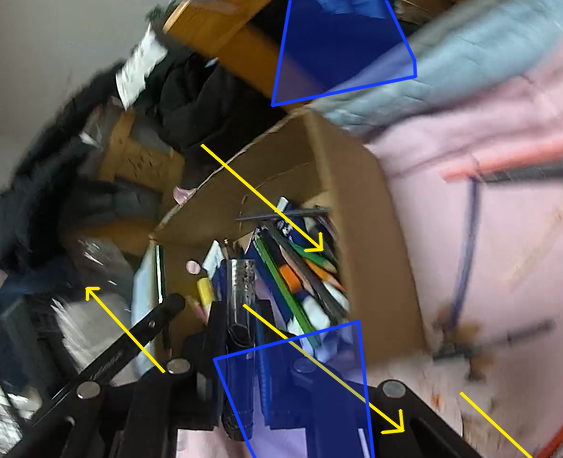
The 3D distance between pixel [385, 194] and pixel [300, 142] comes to 85 millimeters.
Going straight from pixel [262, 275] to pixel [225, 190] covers 96 millimeters.
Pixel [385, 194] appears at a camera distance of 243 millimeters.
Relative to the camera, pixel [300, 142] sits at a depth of 242 millimeters.
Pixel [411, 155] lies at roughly 244 millimeters from the camera.
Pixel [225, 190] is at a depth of 300 millimeters.
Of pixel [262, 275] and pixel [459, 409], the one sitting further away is pixel [262, 275].
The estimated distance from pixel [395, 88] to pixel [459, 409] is 261 millimeters.
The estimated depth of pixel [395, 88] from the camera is 210 millimeters.
